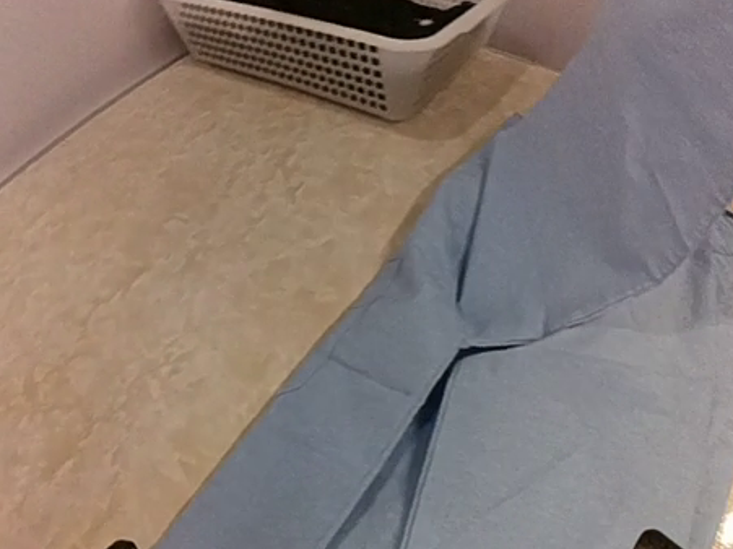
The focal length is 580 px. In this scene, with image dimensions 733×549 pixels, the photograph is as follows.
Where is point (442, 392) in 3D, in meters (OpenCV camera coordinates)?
(0.042, 0.065, 0.313)

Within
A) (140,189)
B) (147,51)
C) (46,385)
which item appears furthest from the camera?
(147,51)

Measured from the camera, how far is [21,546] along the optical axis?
268mm

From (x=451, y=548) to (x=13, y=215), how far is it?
1.459ft

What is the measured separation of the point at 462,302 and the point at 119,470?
0.234 m

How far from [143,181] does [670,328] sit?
1.410 feet

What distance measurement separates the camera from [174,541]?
0.272m

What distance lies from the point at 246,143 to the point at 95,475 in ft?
1.021

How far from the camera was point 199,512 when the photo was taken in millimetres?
280

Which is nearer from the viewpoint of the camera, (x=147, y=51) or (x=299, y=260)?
(x=299, y=260)

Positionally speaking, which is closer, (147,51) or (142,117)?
(142,117)

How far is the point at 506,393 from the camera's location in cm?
30.6

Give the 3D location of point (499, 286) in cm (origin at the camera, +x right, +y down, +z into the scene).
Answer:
(8.7, 0.8, 36.8)

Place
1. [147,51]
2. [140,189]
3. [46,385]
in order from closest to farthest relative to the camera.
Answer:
[46,385]
[140,189]
[147,51]

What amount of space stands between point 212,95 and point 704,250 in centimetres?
47.8

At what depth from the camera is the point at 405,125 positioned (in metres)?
0.513

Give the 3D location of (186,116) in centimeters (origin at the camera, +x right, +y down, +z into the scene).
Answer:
(-17.7, -15.5, 53.0)

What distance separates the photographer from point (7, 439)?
1.024 ft

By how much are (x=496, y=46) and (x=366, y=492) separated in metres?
0.596

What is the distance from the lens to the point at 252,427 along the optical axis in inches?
12.79

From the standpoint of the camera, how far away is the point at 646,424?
302 millimetres

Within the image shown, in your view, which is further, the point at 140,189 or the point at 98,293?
the point at 140,189

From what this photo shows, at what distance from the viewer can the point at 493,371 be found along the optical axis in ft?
1.028
